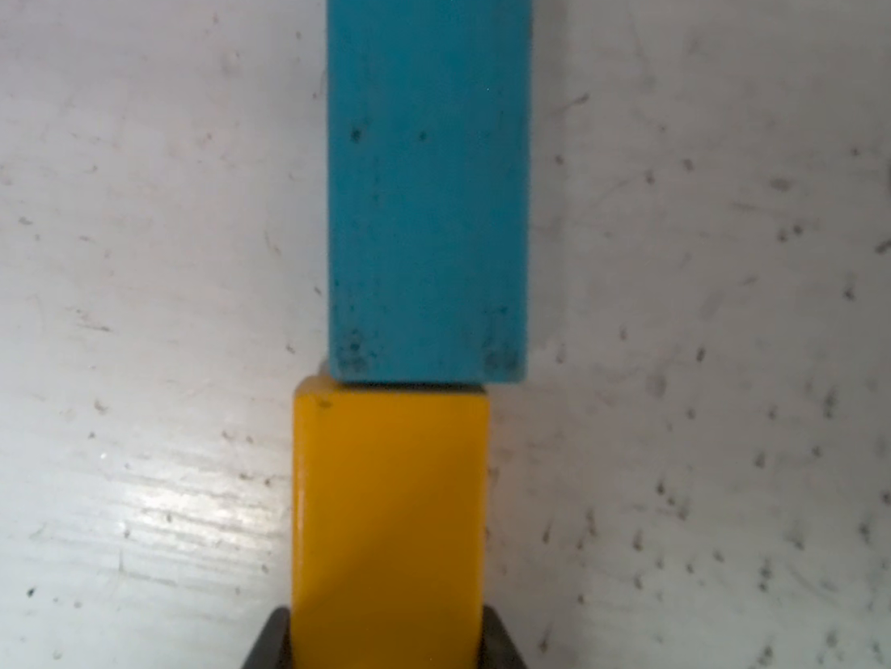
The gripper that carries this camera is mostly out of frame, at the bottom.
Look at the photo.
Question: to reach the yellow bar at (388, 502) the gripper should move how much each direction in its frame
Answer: Right: 0.0 in, then up: 1.2 in, then back: 0.0 in.

